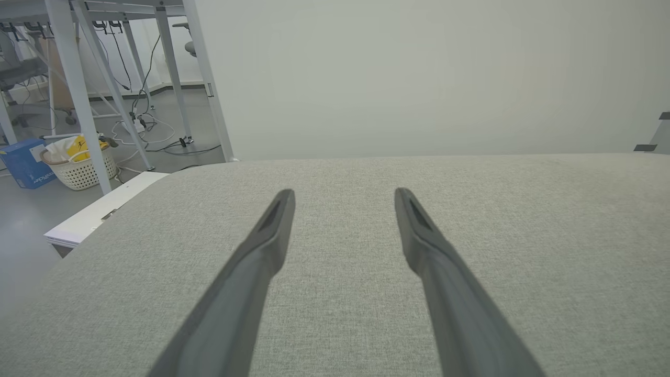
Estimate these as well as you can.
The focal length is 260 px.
1. For this image, is the camera closer to pixel (148, 45) or not, when compared with pixel (341, 328)? Return a boolean.
false
2. Which is farther out, pixel (601, 269) or pixel (613, 22)?
pixel (613, 22)
3. What depth would a depth sensor at the camera report for pixel (605, 107)?
610mm
4. How far would I have to move to get from pixel (450, 165) to pixel (341, 328) in a straight line?
325mm
5. Quick one: depth of pixel (450, 165)?
425mm
